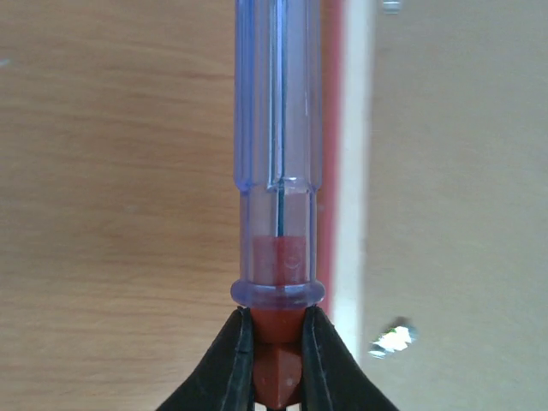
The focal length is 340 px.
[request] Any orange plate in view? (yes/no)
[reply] no
[request] I need the actual distance from the spot at (189, 195) to the spot at (527, 391), not the on-screen one. Roughly is fine.
[reply] 21 cm
